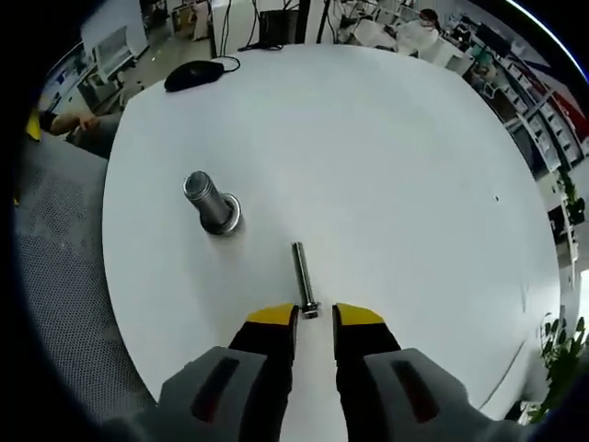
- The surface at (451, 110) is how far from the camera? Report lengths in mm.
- It's about 304 millimeters away.
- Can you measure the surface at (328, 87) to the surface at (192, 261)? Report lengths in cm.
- Best guess: 28.9 centimeters.
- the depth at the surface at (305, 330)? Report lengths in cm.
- 14.0 centimeters.
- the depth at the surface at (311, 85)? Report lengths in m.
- It's roughly 0.242 meters from the lens.
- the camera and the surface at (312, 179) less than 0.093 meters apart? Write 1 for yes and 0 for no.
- 0
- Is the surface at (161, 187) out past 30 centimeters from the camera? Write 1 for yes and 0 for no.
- 0
